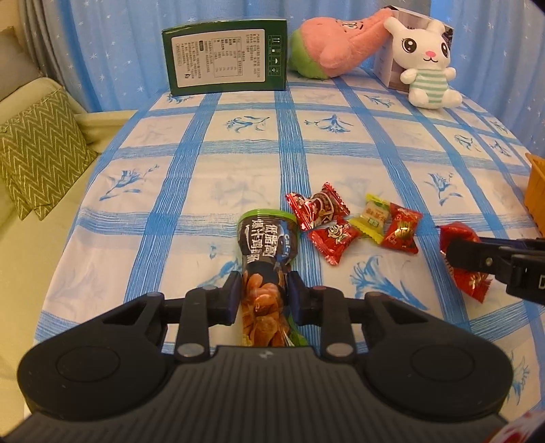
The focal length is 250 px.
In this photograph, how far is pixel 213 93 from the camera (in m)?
0.397

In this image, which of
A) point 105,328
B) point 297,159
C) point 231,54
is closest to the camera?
point 105,328

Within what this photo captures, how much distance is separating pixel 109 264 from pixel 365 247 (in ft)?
0.694

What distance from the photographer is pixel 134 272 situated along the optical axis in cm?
17.7

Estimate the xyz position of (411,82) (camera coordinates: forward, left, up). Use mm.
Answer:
(364, -267, 244)

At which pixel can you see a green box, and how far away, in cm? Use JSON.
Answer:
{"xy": [226, 56], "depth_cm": 35.5}

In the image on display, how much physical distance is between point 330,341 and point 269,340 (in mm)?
63

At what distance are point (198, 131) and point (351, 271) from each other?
24.7 centimetres

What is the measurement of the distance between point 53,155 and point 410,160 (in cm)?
106.2

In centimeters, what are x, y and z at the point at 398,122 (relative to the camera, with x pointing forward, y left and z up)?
(33.7, -20.4, 14.4)

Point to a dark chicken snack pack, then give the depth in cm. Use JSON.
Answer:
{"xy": [265, 252], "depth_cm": 16.5}

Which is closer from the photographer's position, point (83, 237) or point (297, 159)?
point (83, 237)

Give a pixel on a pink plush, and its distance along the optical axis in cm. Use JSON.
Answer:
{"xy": [340, 44], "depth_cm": 37.5}

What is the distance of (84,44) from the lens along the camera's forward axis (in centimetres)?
68.8

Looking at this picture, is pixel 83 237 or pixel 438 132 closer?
pixel 83 237

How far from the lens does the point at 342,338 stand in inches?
2.55

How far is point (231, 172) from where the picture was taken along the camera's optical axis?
0.254m

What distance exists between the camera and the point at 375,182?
0.805 ft

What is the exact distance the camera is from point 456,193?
23.7 cm

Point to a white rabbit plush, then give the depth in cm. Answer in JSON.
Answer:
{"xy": [425, 65], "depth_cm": 33.0}

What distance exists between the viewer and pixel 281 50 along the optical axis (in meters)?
0.349
